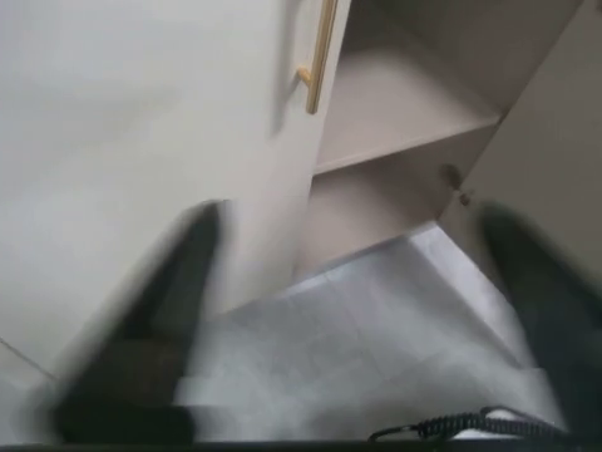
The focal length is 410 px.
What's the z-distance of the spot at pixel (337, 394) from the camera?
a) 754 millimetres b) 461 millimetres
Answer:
a
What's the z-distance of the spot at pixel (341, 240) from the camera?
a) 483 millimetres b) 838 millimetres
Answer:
b
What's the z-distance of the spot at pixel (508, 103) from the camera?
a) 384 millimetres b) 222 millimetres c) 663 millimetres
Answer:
c
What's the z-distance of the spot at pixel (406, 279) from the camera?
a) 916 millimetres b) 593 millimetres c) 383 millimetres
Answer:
a
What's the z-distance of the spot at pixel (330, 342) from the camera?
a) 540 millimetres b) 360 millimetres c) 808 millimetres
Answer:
c
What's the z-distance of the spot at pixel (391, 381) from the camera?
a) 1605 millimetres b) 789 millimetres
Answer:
b
